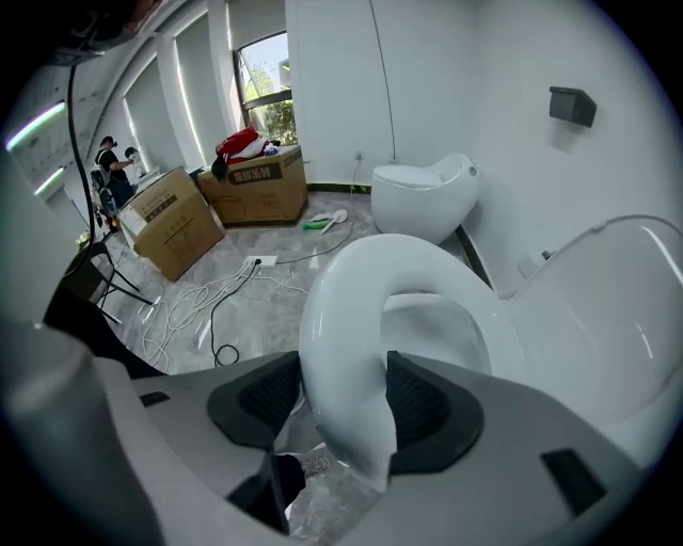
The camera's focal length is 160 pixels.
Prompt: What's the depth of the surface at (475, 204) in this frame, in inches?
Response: 36.4 in or so.

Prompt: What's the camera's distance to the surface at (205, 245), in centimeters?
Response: Approximately 108.1 cm.

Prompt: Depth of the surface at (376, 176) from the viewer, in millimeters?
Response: I'd say 892 mm.

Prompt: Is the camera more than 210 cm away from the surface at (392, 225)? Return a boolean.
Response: false

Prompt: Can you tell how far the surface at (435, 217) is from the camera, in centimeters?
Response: About 84.3 cm.

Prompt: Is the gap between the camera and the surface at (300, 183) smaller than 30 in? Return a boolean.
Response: false

